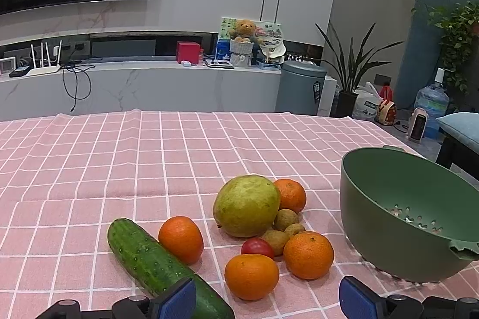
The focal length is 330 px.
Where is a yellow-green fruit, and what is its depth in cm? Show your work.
Pixel: (245, 208)
Endpoints: (232, 235), (261, 176)
Apparent size = √((261 − 232)² + (235 − 176)²) = 66 px
True size ≈ 6.6 cm
Depth = focal length × true size ÷ apparent size = 330 × 6.6 ÷ 66 = 33.0 cm
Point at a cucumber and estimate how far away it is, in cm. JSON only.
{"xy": [136, 250], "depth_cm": 24.8}
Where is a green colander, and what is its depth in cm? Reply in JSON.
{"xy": [430, 215], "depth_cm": 39.4}
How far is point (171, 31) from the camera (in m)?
1.660
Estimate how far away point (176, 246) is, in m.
0.272
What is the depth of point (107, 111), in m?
1.542
